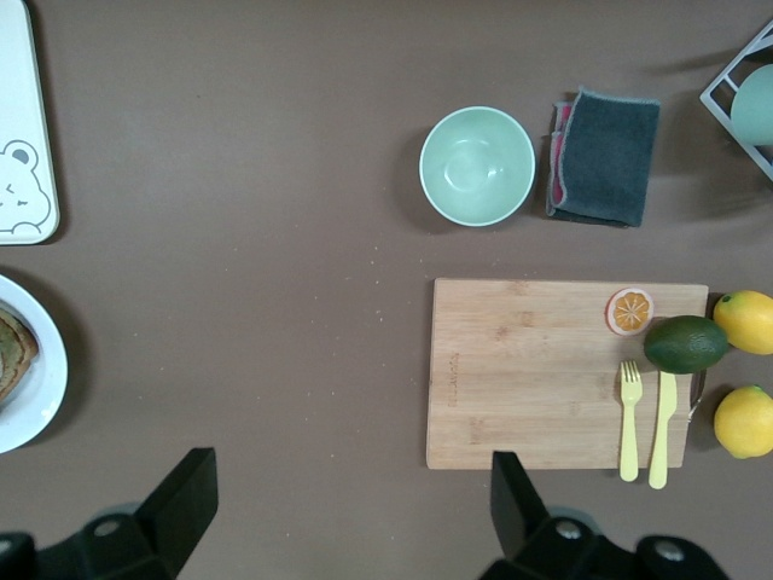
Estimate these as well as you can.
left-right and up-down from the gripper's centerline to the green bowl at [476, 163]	11 cm to the right, then 16 cm up
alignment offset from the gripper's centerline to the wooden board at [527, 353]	18 cm to the right, then 6 cm down
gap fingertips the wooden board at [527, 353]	43 cm
